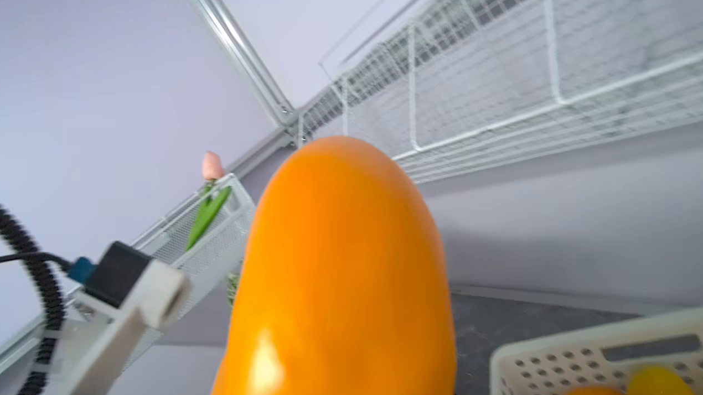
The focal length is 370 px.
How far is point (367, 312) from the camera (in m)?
0.073
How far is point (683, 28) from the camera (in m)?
0.279
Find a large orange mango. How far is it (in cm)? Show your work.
Pixel: (342, 336)
Opposite edges: (227, 349), (455, 349)
Size in the image = 455 − 227 = 228 px
Physical size ≈ 4.7 cm
Depth = focal length × physical size ÷ size in the image = 370 × 4.7 ÷ 228 = 7.6 cm
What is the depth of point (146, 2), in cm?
67.5
